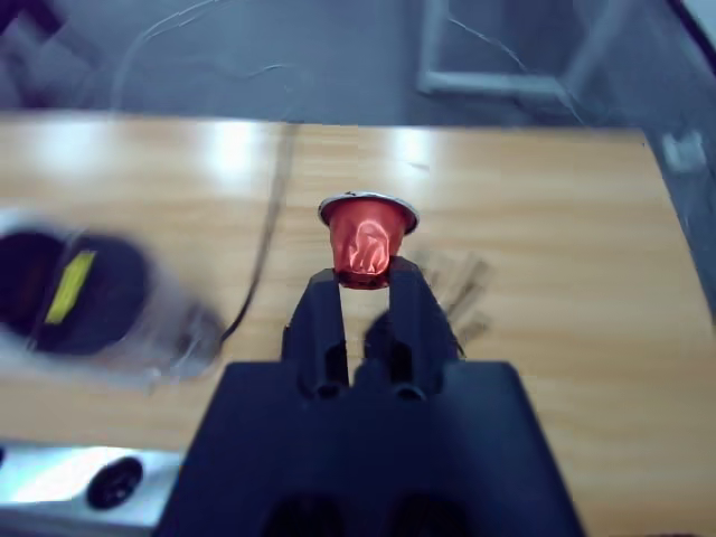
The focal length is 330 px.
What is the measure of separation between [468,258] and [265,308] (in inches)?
10.67

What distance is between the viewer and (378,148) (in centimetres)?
51.7

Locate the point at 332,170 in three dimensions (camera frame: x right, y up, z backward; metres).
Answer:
(-0.051, 0.170, -0.495)

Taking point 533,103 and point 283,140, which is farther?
point 533,103

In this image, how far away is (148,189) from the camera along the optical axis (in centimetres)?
46.6

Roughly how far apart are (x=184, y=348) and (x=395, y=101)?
5.396 ft

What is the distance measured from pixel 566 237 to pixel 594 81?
1.865m

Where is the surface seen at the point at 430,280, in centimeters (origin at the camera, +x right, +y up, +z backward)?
(8.2, 0.6, -43.3)

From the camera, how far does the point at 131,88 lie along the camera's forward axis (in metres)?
1.569

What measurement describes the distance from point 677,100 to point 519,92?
920 millimetres

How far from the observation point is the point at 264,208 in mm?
462

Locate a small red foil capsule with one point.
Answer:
(366, 239)

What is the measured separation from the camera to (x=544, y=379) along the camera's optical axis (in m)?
0.391

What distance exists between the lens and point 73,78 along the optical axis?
1.582 m

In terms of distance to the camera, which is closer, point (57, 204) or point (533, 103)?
point (57, 204)

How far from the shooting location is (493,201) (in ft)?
1.598

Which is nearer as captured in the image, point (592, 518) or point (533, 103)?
point (592, 518)

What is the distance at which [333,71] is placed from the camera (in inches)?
66.05
